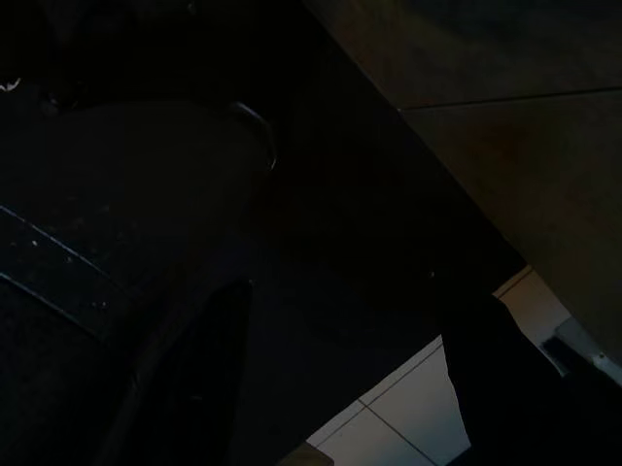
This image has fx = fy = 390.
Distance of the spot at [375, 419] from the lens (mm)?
800 mm
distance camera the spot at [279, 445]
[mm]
774 mm
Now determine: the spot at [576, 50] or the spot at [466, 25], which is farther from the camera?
The spot at [466, 25]
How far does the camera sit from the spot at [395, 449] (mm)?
815 mm
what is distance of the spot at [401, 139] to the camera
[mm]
593 mm
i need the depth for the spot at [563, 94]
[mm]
202 mm
